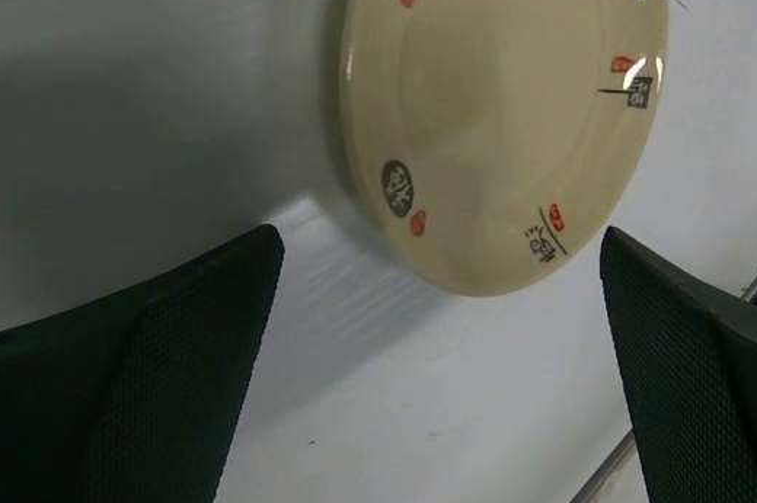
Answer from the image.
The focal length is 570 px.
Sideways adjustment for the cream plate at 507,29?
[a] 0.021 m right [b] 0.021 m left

a

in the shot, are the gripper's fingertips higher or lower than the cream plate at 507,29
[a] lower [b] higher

a

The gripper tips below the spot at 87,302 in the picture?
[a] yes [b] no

b

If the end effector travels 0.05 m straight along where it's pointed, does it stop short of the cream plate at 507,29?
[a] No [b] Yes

b

